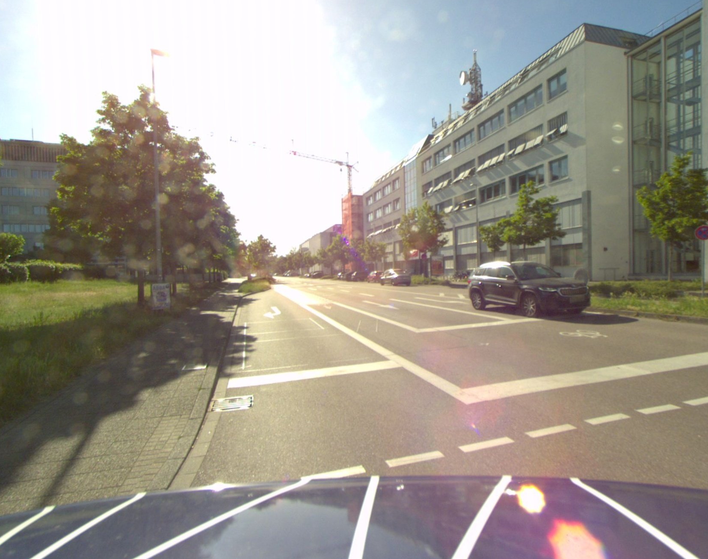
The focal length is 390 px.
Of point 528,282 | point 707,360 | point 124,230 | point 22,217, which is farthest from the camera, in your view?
point 22,217

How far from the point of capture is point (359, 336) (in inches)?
399

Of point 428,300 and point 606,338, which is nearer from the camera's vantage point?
point 606,338

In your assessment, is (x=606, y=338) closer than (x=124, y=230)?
Yes

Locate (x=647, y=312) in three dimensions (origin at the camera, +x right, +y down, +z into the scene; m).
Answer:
(8.08, 0.90, 10.22)

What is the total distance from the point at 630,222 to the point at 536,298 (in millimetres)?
25960

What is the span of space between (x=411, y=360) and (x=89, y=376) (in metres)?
5.52

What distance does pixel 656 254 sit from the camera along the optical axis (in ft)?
101

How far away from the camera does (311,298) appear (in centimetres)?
2465

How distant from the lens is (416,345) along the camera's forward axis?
8.76 metres

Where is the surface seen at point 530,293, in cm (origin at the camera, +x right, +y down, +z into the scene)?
(513, 40, 1094)

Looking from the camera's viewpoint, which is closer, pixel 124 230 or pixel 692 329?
pixel 692 329

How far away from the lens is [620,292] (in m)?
18.0

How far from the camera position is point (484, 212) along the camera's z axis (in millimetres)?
42157

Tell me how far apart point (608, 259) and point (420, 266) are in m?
31.2

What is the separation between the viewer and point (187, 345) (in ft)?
29.9

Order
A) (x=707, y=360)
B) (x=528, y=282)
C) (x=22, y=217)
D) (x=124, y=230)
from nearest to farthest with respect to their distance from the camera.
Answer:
(x=707, y=360), (x=528, y=282), (x=124, y=230), (x=22, y=217)

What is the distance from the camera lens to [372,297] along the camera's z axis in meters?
22.8

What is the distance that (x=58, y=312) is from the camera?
18.2m

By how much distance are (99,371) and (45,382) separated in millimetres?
1220

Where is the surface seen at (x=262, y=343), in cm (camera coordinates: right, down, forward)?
(-222, 161, 983)

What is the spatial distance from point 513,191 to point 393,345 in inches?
1339

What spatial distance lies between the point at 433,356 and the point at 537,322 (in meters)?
5.14
